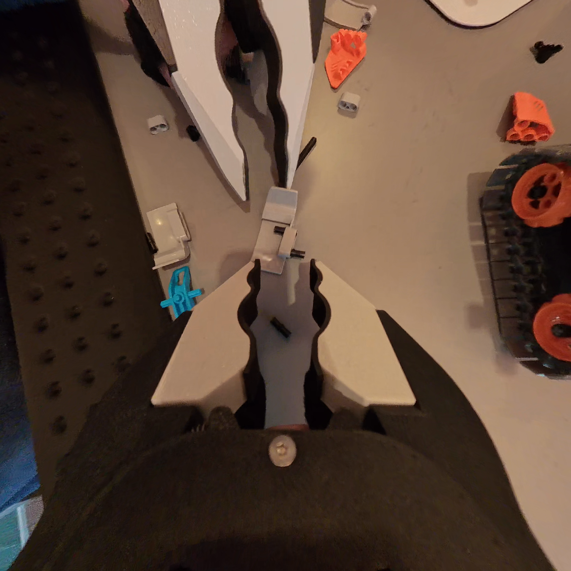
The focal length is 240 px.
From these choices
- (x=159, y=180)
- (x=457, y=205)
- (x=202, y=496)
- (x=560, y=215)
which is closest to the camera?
(x=202, y=496)

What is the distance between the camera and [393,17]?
0.195 meters

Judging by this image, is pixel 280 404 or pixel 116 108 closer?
pixel 280 404

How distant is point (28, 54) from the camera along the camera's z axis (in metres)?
0.193

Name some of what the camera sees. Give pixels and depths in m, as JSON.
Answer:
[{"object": "assembly", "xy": [278, 228], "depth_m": 0.169}, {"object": "grey panel", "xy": [168, 235], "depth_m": 0.180}, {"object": "black studded mat", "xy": [62, 216], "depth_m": 0.168}, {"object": "black axle", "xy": [307, 151], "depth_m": 0.180}, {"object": "loose black pin", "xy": [280, 327], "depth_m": 0.160}]

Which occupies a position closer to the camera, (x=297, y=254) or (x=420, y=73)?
(x=297, y=254)

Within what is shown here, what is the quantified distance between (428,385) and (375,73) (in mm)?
232

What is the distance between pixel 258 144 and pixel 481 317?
0.201m

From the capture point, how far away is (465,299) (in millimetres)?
158

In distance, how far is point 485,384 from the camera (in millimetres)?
149

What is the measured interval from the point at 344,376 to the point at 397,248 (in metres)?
0.127

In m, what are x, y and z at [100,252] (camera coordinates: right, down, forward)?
(-0.125, -0.022, 0.162)

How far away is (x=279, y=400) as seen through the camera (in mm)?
157

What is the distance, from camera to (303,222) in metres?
0.176

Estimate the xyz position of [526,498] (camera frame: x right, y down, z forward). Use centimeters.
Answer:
(13.8, 12.2, 13.7)

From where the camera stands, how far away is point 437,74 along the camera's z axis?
0.184 m

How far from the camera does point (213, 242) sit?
0.586ft

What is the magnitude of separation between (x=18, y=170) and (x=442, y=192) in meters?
0.308
